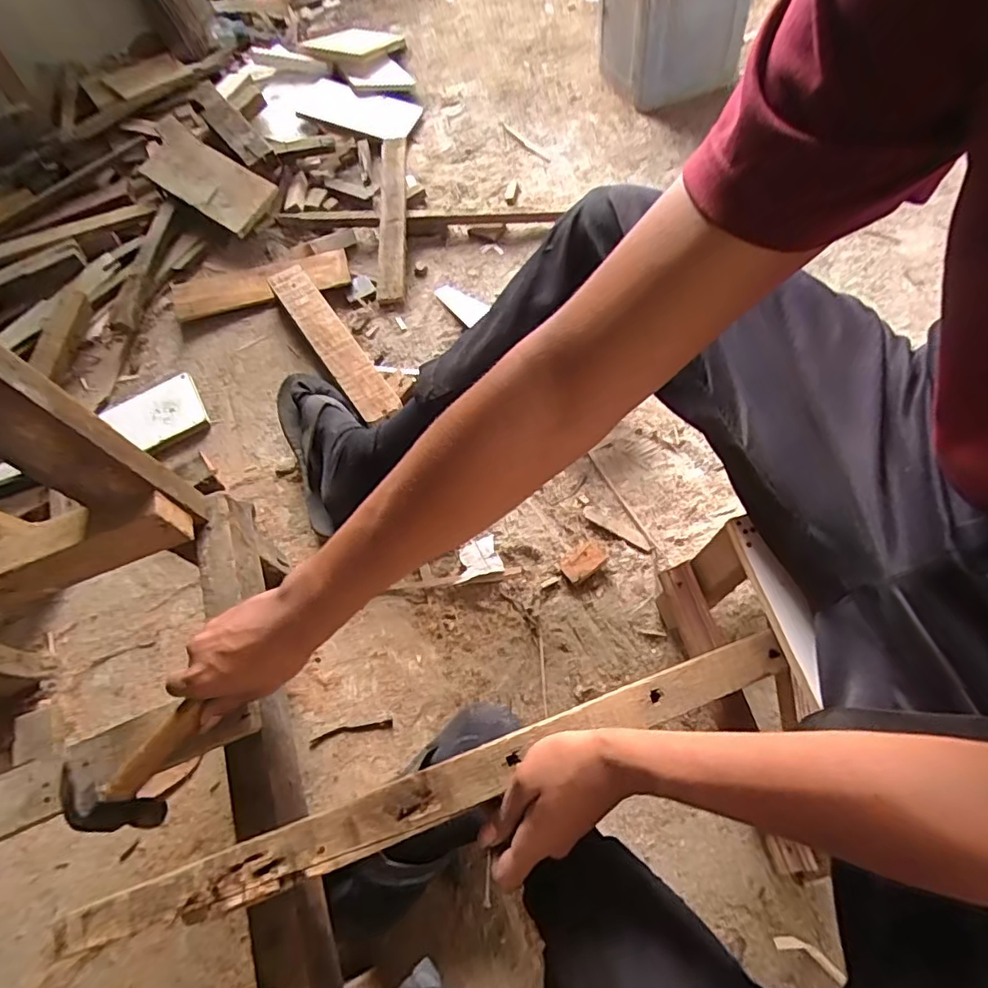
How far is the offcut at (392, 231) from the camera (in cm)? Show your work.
Edge pixels: (393, 138), (391, 306)
Actual size: about 31.8 cm
Apparent size = sqrt((393 - 391)^2 + (306 - 138)^2) = 168 px
Focal length: about 570 px
Distance from the camera = focal length * actual size / apparent size = 570 * 31.8 / 168 = 107.9 cm
